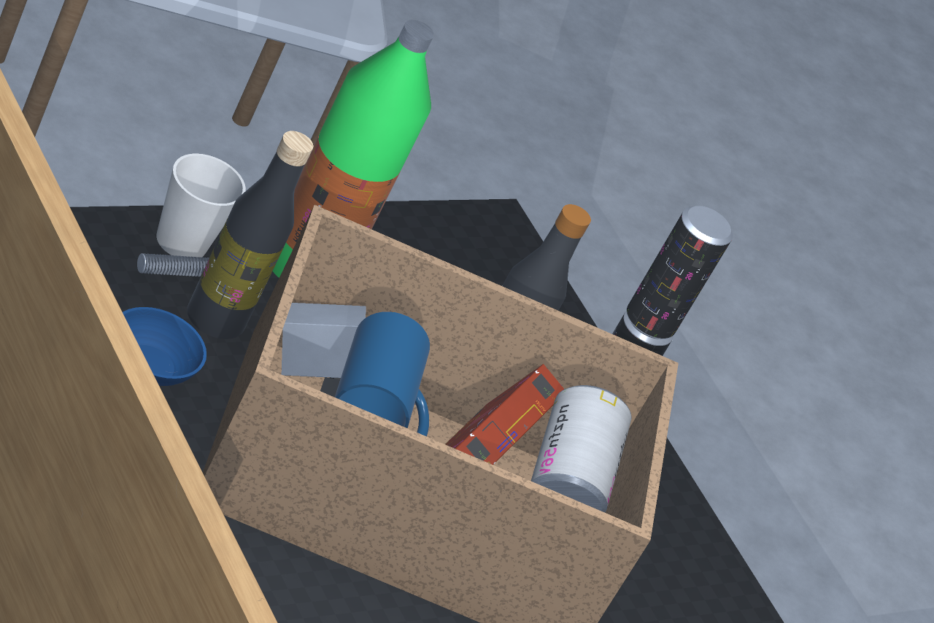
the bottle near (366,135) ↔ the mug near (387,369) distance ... 0.29 m
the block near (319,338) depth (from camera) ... 2.67 m
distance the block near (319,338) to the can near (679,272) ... 0.35 m
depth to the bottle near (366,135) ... 2.71 m
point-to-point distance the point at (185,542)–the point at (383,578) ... 0.73 m
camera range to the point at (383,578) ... 2.58 m
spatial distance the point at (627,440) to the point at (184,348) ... 0.44 m
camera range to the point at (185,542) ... 1.86 m
